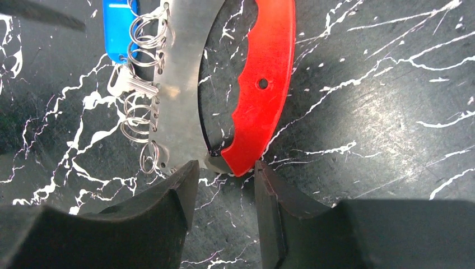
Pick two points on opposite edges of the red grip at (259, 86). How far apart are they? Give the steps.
Real size ≈ 2.9 cm
Edge pixels: (238, 82), (286, 92)
Size in the image = √((286 - 238)² + (92 - 82)²) = 49 px
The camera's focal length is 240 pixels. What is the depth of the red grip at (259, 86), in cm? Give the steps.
Depth = focal length × real size / size in the image = 240 × 2.9 / 49 = 14.2 cm
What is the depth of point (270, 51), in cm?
13.2
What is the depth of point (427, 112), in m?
0.12
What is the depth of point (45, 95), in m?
0.21
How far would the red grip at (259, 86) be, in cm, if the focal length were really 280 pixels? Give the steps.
Depth = focal length × real size / size in the image = 280 × 2.9 / 49 = 16.6 cm
